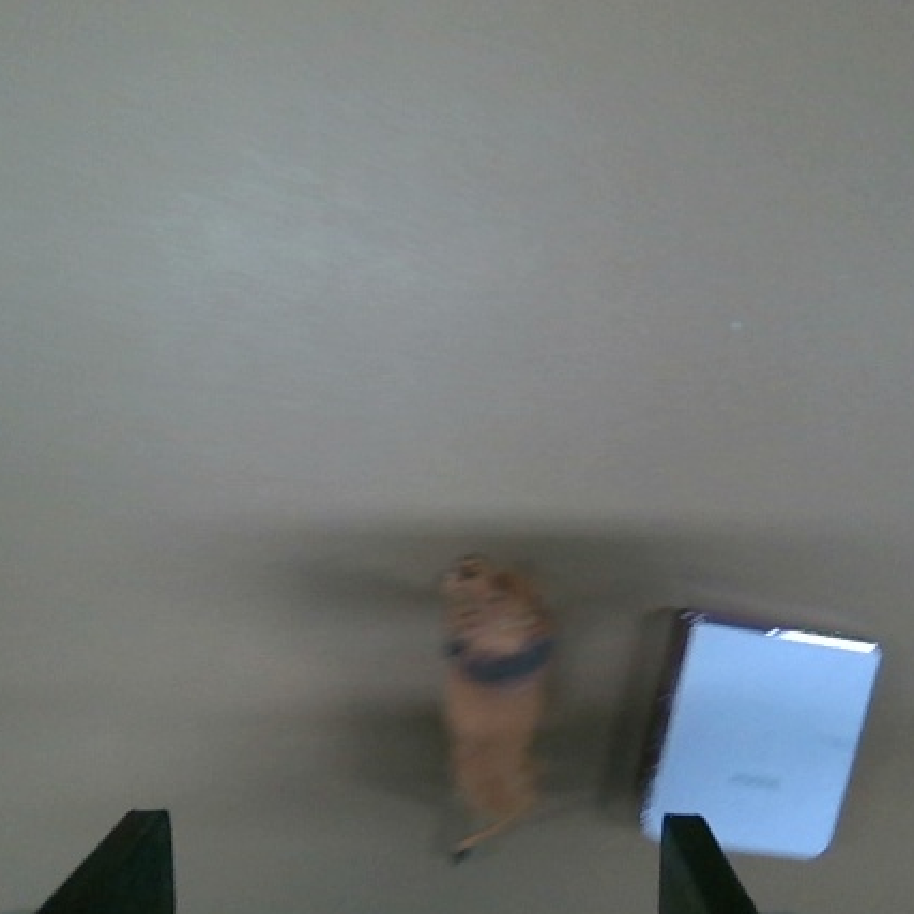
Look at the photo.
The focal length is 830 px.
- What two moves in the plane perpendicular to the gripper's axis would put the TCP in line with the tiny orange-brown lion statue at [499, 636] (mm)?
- Shift 18 millimeters right and 21 millimeters up.
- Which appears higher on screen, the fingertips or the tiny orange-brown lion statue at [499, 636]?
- The tiny orange-brown lion statue at [499, 636] is higher in the picture.
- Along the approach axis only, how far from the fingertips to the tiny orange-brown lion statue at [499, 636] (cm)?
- I'd say 7.9 centimeters.
